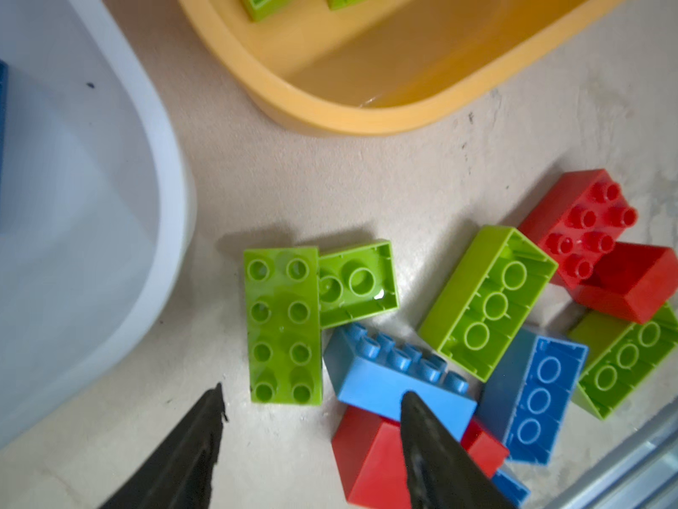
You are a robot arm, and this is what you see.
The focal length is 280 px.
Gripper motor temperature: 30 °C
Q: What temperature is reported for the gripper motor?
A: 30 °C
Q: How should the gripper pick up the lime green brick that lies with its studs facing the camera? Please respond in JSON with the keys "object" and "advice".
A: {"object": "lime green brick with studs facing the camera", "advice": "Grip it firmly across its two long sides, taking care not to disturb the neighbouring bricks."}
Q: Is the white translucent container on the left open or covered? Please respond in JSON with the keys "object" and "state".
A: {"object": "white translucent container", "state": "open"}
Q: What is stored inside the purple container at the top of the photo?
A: The container is yellow-orange, not purple; it holds green bricks.
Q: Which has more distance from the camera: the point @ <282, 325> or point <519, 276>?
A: point <519, 276>
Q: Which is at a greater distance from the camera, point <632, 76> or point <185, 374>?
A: point <632, 76>
